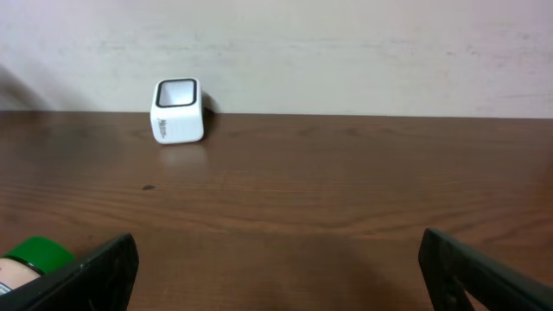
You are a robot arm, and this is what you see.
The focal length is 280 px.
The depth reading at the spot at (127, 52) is 22.8 in.
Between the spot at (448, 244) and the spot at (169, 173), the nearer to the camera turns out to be the spot at (448, 244).
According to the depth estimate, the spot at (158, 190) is 15.4 in from the camera.
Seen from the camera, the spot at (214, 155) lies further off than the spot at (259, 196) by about 3.8 in.
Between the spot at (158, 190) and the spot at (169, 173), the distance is 1.7 in.
